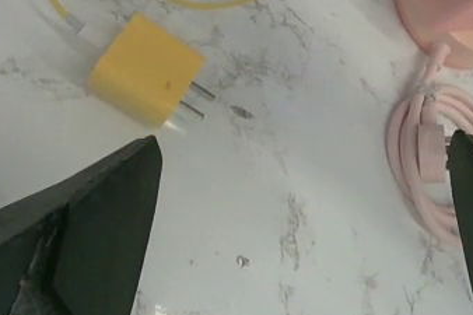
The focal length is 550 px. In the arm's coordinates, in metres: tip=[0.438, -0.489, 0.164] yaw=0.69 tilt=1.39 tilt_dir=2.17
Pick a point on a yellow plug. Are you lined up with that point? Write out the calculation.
Yellow plug: at (149, 71)
Spot straight below the gripper: (170, 247)
Gap right in the picture ≈ -0.027 m
Gap up in the picture ≈ 0.074 m
Picture right, in the arm's axes = (cos(yaw), sin(yaw)) = (cos(0.69), sin(0.69)) = (0.771, 0.637)
Picture up, in the arm's axes = (-sin(yaw), cos(yaw)) = (-0.637, 0.771)
Move = gap right × picture right + gap up × picture up = -0.027 × (0.771, 0.637) + 0.074 × (-0.637, 0.771) = (-0.068, 0.040) m
New position = tip + move = (0.438, -0.489) + (-0.068, 0.040) = (0.370, -0.449) m
Distance to move = √((-0.068)² + 0.040²) = 0.079 m
Lined up (within 0.02 m)? 0.079 ≥ 0.02, so no
